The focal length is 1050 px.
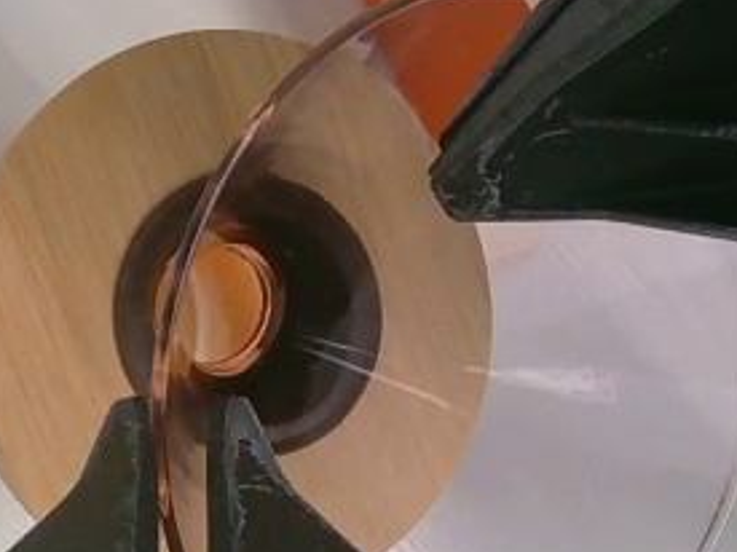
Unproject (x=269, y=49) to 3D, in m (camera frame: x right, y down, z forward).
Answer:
(-0.021, -0.048, 0.222)

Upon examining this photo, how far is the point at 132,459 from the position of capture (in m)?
0.115

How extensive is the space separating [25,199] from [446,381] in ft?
0.309

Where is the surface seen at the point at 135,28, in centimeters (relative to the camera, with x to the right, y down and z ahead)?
(-8.0, -8.5, 35.4)

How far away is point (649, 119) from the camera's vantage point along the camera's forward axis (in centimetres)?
16.4

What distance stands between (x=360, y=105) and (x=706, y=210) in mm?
74

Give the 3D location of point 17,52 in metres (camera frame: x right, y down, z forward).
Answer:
(-0.115, -0.074, 0.331)

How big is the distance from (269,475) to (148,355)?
0.315ft

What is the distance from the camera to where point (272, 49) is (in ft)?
0.728

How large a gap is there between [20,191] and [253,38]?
60 millimetres

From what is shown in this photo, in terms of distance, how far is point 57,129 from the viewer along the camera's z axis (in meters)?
0.197

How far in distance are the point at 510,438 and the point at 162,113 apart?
0.326 feet

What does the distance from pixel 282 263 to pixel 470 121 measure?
0.179 feet

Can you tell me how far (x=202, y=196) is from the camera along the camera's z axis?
0.202 m

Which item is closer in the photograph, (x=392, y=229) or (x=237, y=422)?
(x=237, y=422)

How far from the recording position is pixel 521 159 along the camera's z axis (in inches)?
7.03

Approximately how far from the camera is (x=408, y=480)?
0.725ft

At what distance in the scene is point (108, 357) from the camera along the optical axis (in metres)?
0.199

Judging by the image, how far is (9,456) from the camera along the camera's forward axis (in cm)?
18.8
